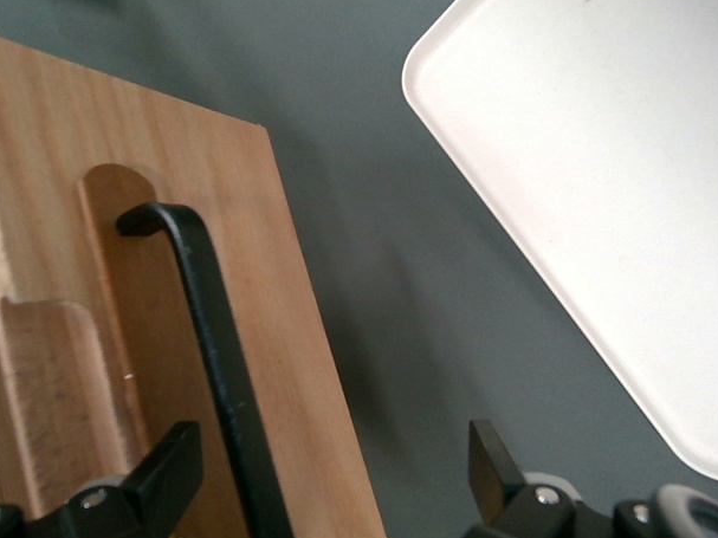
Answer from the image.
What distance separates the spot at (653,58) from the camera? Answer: approx. 29.5 centimetres
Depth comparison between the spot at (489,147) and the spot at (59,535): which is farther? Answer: the spot at (489,147)
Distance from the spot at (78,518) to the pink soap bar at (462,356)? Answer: No pink soap bar in view, so I can't say.
